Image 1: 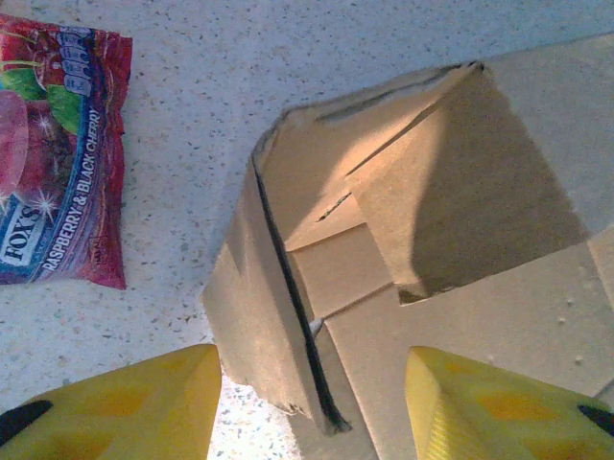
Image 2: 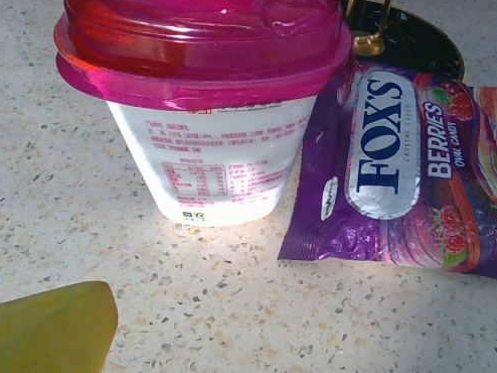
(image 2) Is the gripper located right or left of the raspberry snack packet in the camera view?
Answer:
left
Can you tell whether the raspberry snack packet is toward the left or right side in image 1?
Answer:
left
